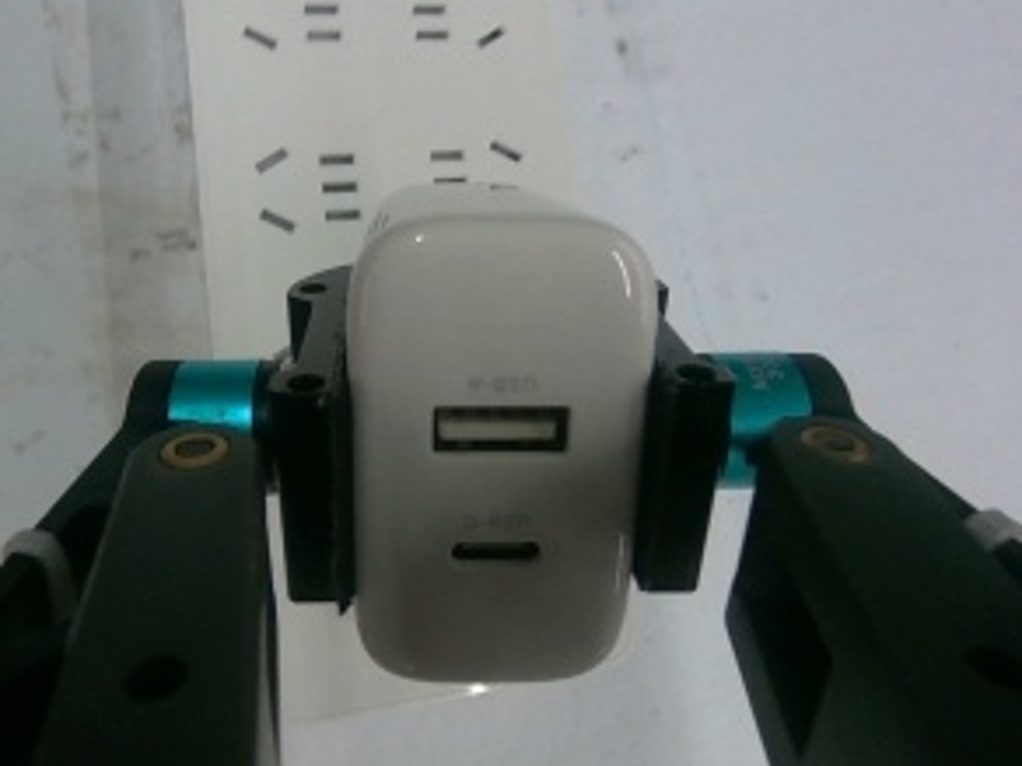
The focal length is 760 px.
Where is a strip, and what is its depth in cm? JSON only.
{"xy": [376, 71], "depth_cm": 17.3}
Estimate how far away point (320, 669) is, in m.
0.155
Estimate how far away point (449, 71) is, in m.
0.177
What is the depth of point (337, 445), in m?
0.086
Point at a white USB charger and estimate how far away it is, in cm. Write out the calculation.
Location: (495, 459)
Edge pixels: (355, 438), (642, 438)
Apparent size = 642 - 355 = 287 px
Real size ≈ 3.3 cm
Distance from the camera = focal length * real size / apparent size = 760 * 3.3 / 287 = 8.7 cm
